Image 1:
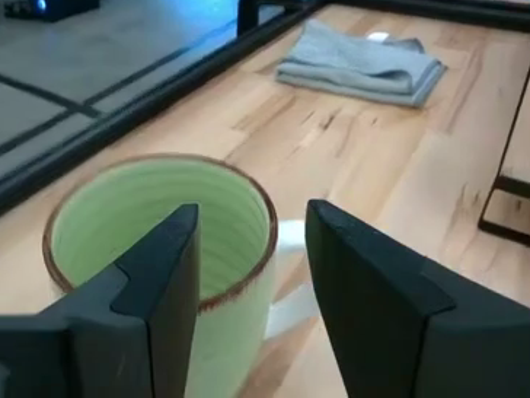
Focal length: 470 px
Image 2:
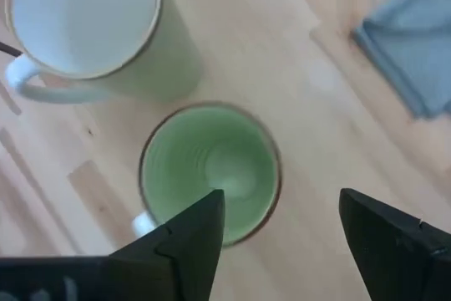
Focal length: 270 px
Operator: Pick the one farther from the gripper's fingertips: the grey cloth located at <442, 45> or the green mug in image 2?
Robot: the grey cloth
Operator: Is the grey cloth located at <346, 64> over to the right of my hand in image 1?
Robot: yes
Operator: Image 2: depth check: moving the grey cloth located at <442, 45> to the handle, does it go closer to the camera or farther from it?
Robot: closer
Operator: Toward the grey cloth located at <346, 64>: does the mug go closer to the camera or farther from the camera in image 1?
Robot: farther
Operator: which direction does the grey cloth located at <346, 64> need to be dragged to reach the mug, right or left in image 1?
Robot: left
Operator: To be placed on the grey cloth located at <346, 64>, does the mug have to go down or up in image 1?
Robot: up
